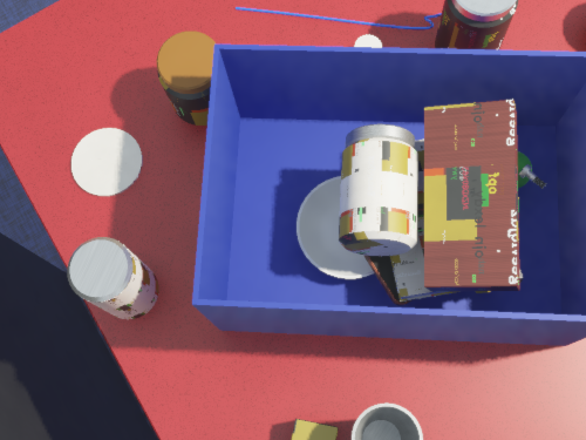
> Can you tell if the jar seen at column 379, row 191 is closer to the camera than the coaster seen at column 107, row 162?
yes
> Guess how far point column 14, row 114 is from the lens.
94.5 cm
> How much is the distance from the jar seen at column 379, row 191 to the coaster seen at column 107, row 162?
35.1 cm
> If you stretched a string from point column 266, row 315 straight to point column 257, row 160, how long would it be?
24.0 cm
